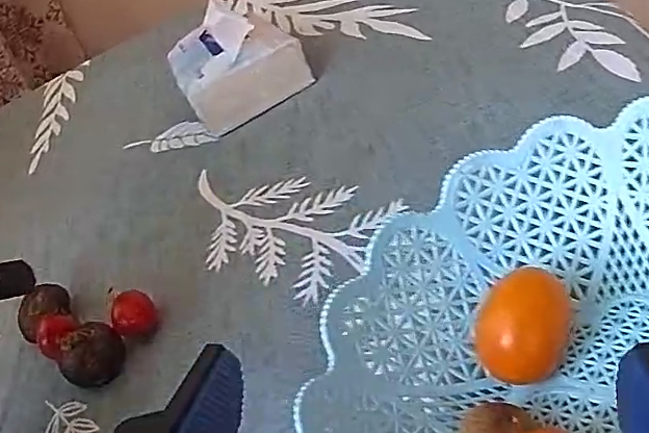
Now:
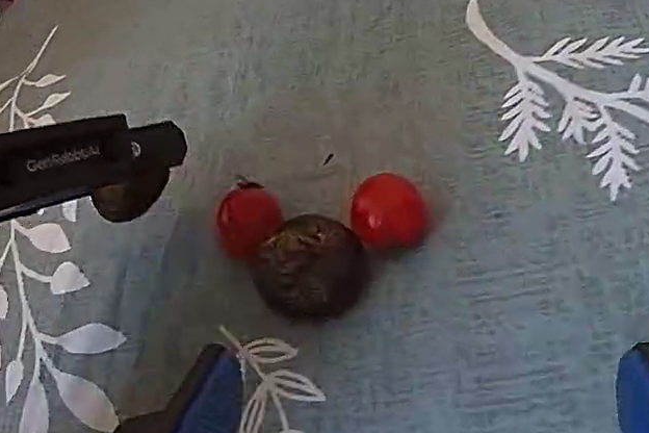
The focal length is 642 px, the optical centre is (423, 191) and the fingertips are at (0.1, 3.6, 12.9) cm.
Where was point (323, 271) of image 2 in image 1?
[95, 353]
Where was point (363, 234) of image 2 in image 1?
[119, 330]
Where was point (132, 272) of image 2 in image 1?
out of view
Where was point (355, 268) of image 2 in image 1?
[116, 351]
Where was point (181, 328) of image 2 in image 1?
[24, 406]
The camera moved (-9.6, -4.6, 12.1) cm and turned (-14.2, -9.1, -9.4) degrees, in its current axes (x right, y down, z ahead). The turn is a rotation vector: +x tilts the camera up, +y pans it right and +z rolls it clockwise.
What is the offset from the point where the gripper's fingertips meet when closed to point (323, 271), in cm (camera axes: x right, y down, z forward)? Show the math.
In image 1: (95, 353)
Lens distortion: too large to triangulate
Estimated depth ≈ 21.0 cm
Right of the camera = (x - centre x) * depth / focal length = (323 - 423) * 21.0 / 642 = -3.3 cm
Down from the camera = (y - centre y) * depth / focal length = (271 - 191) * 21.0 / 642 = 2.6 cm
Offset = (right, down, depth) - fingertips = (-3.3, 2.6, 21.0) - (0.1, 3.6, 12.9) = (-3.4, -1.0, 8.1) cm
Between the fingers? no
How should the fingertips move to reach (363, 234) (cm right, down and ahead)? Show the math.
In image 1: (119, 330)
Lens distortion: too large to triangulate
Estimated depth ≈ 22.2 cm
Right of the camera = (x - centre x) * depth / focal length = (363 - 423) * 22.2 / 642 = -2.1 cm
Down from the camera = (y - centre y) * depth / focal length = (234 - 191) * 22.2 / 642 = 1.5 cm
Offset = (right, down, depth) - fingertips = (-2.1, 1.5, 22.2) - (0.1, 3.6, 12.9) = (-2.2, -2.1, 9.3) cm
Between the fingers? no
